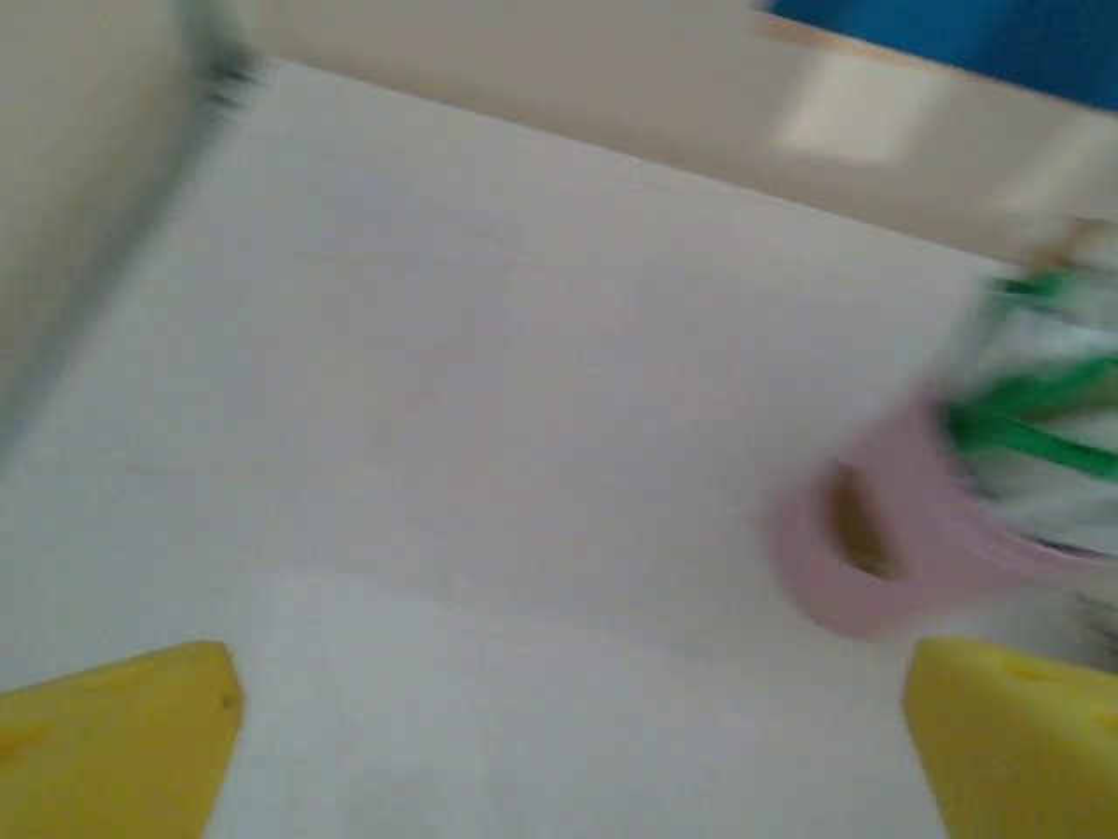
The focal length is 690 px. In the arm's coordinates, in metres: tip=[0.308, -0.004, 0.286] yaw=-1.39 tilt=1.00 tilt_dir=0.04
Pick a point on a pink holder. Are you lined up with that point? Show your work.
Pink holder: pixel (909, 542)
Spot straight below the gripper: (453, 779)
Offset right in the image ~ 0.188 m
Offset up in the image ~ 0.089 m
Image right, in the arm's axes = (cos(yaw), sin(yaw)) = (cos(-1.39), sin(-1.39)) = (0.180, -0.984)
Image up, in the arm's axes = (-sin(yaw), cos(yaw)) = (0.984, 0.180)
Move = offset right * image right + offset up * image up = 0.188 * (0.180, -0.984) + 0.089 * (0.984, 0.180) = (0.121, -0.169) m
Target = tip + move = (0.308, -0.004) + (0.121, -0.169) = (0.429, -0.173) m
Distance to move = sqrt(0.121**2 + (-0.169)**2) = 0.208 m
Lined up (within 0.02 m)? 0.208 >= 0.02, so no
